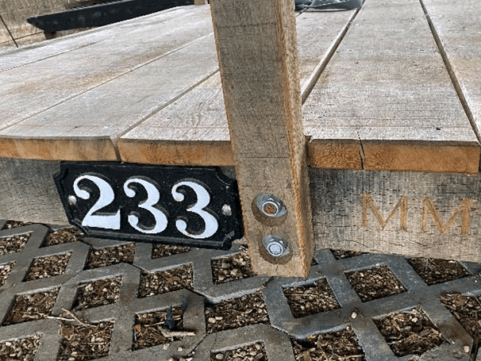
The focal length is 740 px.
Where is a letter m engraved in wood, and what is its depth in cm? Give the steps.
Position in the image: (451, 220)
Edges: (421, 216), (470, 216)
Size in pixels = 470 - 421 = 49 px
Physical size ≈ 7.1 cm
Distance from the camera = focal length · physical size / size in pixels = 740 · 7.1 / 49 = 107.2 cm
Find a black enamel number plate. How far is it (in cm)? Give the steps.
Position in the image: (151, 202)
Edges: (58, 190), (239, 215)
Size in pixels = √((239 - 58)² + (215 - 190)²) = 183 px
Physical size ≈ 29.4 cm
Distance from the camera = focal length · physical size / size in pixels = 740 · 29.4 / 183 = 118.9 cm
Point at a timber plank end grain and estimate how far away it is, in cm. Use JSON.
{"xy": [56, 149], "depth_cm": 121.0}
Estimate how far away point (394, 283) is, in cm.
161.3
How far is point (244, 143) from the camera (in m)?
1.04
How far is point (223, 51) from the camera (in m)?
0.99
